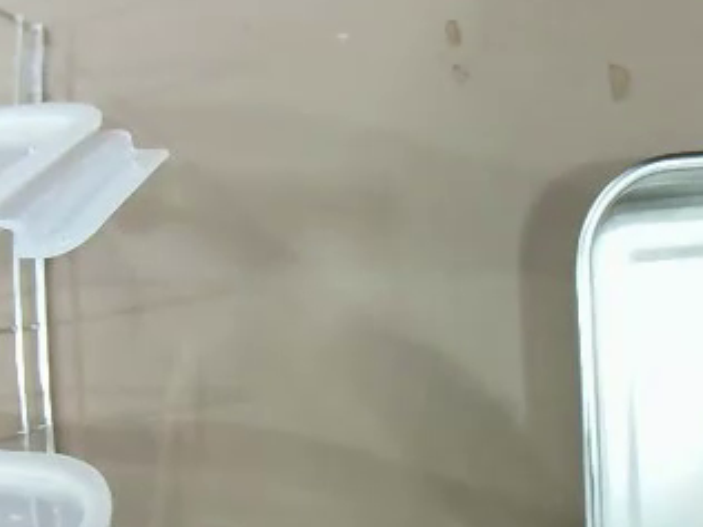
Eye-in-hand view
The real-world distance between pixel (410, 252) and pixel (176, 414) is approximately 9 cm.
The Euclidean distance from pixel (519, 425) to pixel (14, 290) measures 17 cm.
Pixel (325, 519) has a depth from the camera of 24 cm.
Along the camera's viewing axis, pixel (410, 252) is 24 cm out.
Pixel (519, 425) is at a depth of 24 cm.
